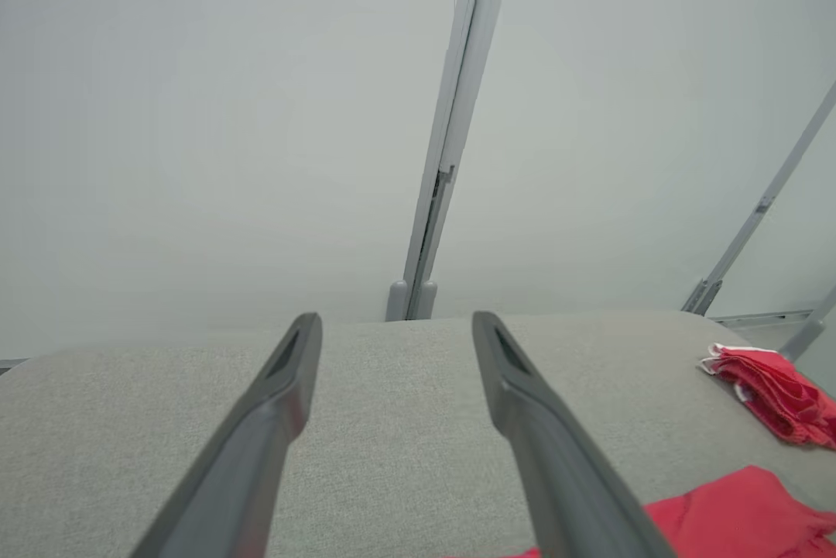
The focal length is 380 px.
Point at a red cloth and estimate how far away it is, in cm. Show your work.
Pixel: (806, 419)
Edge pixels: (764, 423), (804, 377)
Apparent span = sqrt((804 - 764)^2 + (423 - 377)^2) = 61 px
Physical span: about 7.2 cm
Distance = focal length * physical span / apparent span = 380 * 7.2 / 61 = 44.9 cm
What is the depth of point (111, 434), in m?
0.316
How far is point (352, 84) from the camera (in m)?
0.608
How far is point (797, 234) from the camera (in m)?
1.196
